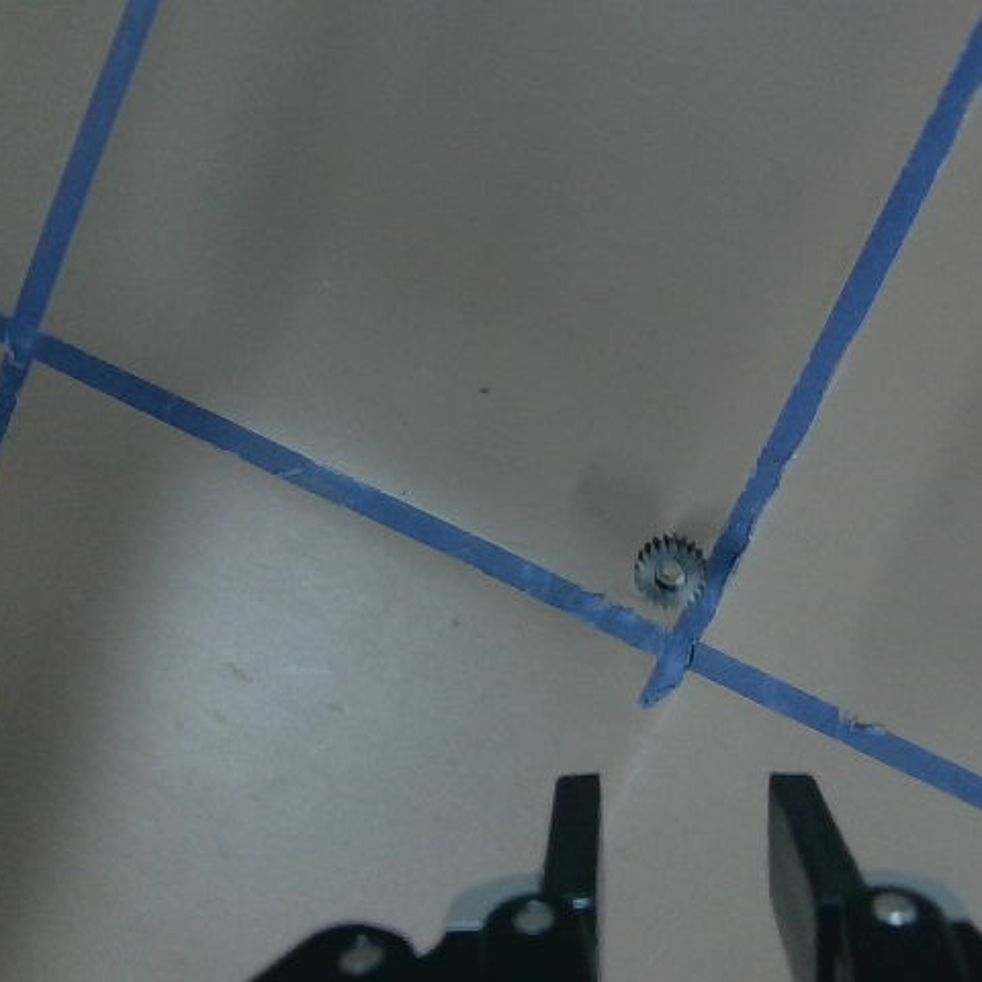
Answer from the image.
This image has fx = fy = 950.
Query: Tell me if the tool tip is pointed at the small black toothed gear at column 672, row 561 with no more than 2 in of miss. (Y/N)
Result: Y
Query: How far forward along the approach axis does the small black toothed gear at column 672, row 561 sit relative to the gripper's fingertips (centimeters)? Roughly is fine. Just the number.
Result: 15
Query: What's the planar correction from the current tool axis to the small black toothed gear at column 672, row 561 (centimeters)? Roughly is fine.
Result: 1 right, then 2 up
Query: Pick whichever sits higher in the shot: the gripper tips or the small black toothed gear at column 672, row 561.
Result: the small black toothed gear at column 672, row 561
